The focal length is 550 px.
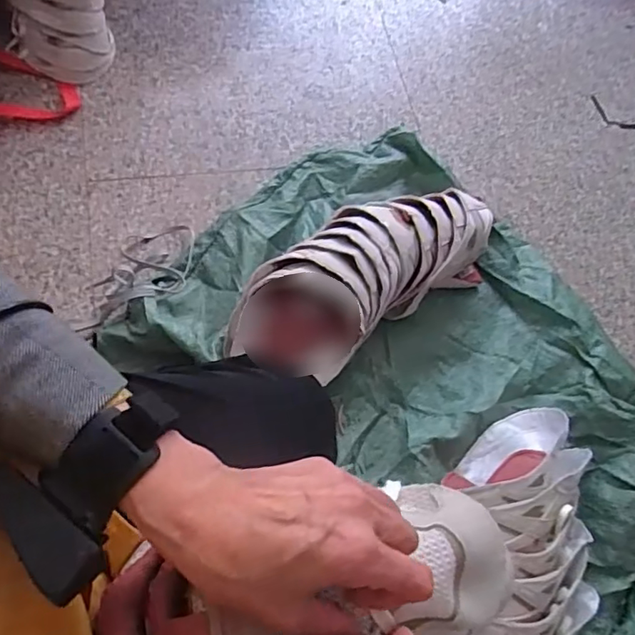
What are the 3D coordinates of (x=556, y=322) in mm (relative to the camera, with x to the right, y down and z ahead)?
(346, 8, 796)

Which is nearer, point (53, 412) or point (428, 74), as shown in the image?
point (53, 412)

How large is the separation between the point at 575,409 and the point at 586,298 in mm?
200

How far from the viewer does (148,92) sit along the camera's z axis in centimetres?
88.1

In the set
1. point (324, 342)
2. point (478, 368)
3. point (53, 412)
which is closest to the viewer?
point (53, 412)

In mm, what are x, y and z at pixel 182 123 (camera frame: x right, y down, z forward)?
(-214, -306, 871)

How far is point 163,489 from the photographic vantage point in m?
0.25

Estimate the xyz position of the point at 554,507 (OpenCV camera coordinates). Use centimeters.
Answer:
(27.5, 22.1, 63.9)

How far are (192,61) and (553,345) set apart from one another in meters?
0.72

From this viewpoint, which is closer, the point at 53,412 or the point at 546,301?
the point at 53,412

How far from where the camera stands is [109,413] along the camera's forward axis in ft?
0.82

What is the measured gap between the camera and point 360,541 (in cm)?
25.9

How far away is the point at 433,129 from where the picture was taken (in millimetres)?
938

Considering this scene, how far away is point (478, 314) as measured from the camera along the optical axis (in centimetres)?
82.5

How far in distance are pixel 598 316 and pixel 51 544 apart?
0.83 m

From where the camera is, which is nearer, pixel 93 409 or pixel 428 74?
pixel 93 409

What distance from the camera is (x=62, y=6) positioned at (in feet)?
2.66

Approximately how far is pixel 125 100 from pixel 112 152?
0.09m

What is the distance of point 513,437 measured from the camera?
756 millimetres

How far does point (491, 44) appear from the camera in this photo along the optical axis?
1.00 metres

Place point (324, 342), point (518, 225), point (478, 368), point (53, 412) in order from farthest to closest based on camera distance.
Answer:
point (518, 225) → point (478, 368) → point (324, 342) → point (53, 412)

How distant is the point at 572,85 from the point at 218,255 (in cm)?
71.6

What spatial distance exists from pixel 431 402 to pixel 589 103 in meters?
0.64
